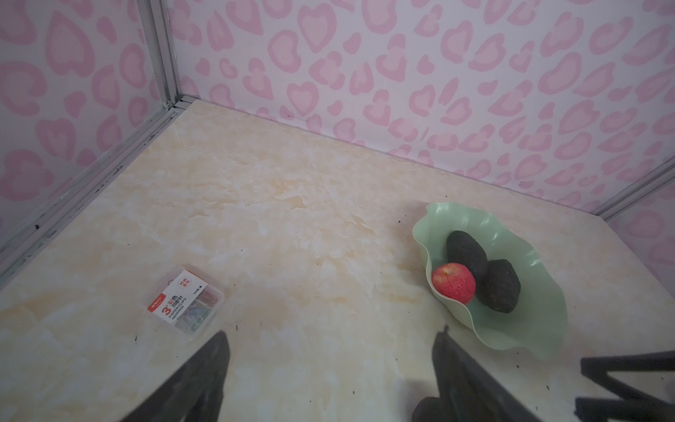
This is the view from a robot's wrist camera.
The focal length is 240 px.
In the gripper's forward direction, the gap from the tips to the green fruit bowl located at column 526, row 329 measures 15 centimeters.
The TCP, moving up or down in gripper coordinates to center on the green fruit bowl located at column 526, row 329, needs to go 19 centimeters down.
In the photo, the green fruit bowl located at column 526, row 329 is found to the right of the gripper.
